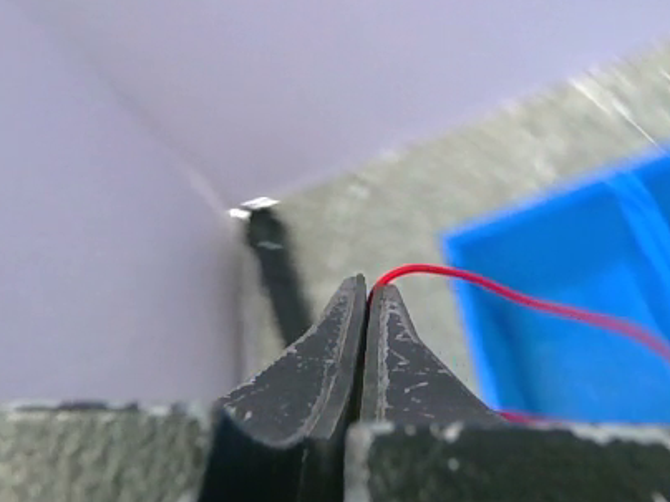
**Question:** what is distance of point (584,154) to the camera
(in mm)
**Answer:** About 649 mm from the camera.

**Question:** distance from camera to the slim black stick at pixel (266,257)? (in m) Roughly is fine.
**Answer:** The camera is 0.73 m from the slim black stick at pixel (266,257).

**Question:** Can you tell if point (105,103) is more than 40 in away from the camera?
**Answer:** No.

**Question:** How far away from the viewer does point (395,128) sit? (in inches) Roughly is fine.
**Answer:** That's 30 in.

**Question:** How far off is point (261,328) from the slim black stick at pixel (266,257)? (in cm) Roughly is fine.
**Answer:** Around 8 cm.

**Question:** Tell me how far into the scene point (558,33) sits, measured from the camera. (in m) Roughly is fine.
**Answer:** Roughly 0.67 m.

